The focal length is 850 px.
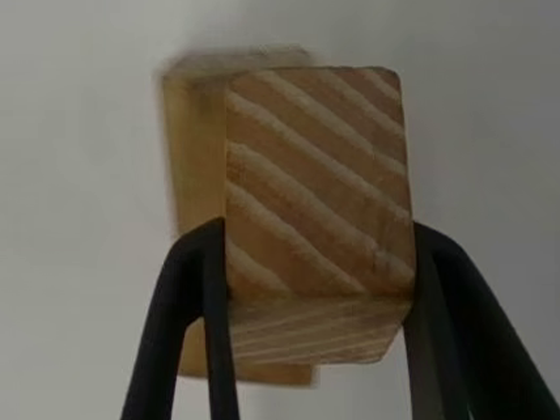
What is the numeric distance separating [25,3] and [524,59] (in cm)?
11.0

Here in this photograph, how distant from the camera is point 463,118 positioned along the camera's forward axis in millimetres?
192

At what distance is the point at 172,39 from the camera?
19.1 cm

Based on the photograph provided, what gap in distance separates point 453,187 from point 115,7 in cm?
8.6

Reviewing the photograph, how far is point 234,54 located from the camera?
7.53 inches

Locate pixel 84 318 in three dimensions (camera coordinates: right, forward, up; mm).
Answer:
(-50, 214, -28)

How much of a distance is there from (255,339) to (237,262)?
1.6cm

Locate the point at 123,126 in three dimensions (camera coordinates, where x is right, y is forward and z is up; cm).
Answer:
(-3.6, 19.8, 1.9)

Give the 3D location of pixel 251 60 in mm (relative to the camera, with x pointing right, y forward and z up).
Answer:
(-6, 191, 33)

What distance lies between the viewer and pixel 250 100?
0.118 m

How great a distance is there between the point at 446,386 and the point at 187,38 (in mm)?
121

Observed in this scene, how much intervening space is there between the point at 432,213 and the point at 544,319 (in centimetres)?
3.9

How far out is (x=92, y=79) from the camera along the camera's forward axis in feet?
0.640

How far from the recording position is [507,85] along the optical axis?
7.47 inches

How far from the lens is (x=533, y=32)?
0.186 meters

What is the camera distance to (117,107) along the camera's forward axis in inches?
7.74

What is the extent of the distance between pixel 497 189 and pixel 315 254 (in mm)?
98

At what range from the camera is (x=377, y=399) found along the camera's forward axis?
21.4 centimetres
